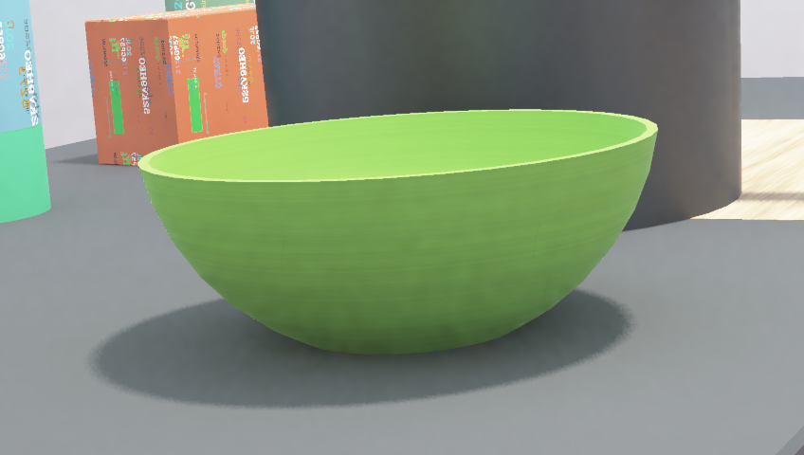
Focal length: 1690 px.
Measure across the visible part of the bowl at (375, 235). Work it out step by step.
Actual size ≈ 12.4 cm
Opposite edges: (179, 250), (630, 216)
Size in pixels = √((630 - 179)² + (250 - 216)²) = 452 px
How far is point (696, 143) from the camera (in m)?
0.640
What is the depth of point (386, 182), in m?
0.415
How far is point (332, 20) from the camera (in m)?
0.625
